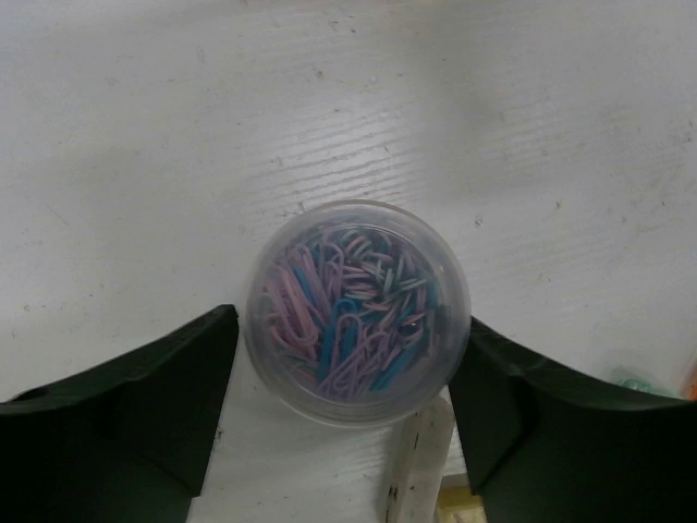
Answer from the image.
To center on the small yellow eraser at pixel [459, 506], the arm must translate right.
